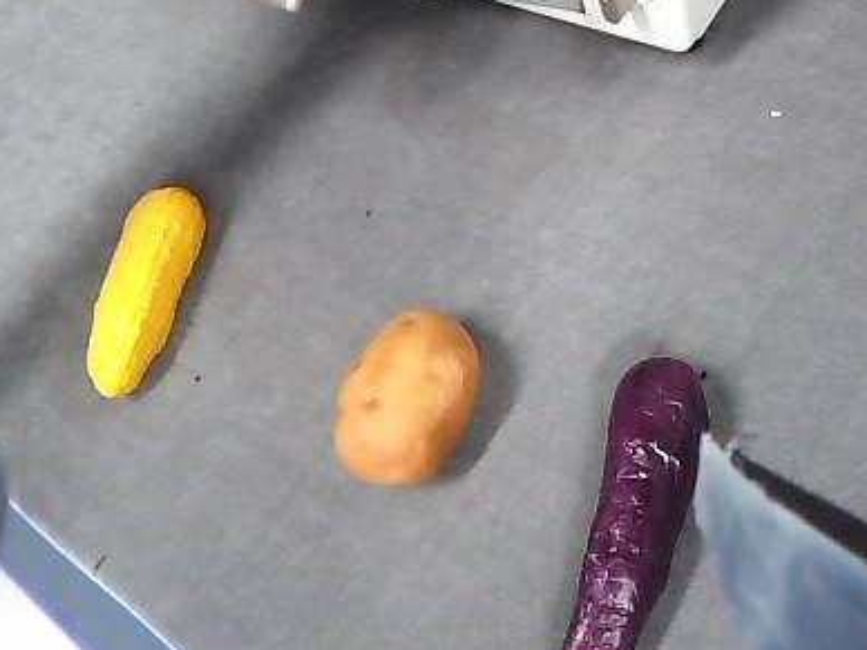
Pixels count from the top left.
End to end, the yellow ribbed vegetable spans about 13 centimetres.
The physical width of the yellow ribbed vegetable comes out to 4 centimetres.
